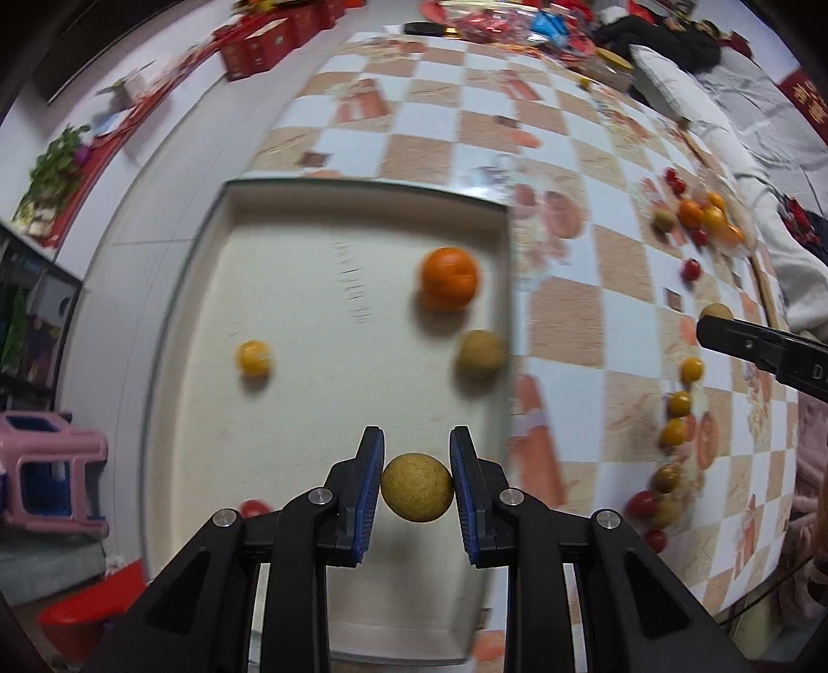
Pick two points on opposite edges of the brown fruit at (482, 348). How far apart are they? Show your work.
Real span: about 2.9 cm
Edge pixels: (478, 379), (485, 330)
Span in the image = sqrt((485 - 478)^2 + (379 - 330)^2) = 49 px
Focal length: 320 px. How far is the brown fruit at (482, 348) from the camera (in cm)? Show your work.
Distance = focal length * real span / span in the image = 320 * 2.9 / 49 = 18.9 cm
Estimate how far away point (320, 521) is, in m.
0.069
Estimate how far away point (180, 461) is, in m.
0.165
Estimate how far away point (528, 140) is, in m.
0.262
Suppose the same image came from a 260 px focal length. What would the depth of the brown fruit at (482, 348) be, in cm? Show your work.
Distance = focal length * real span / span in the image = 260 * 2.9 / 49 = 15.4 cm
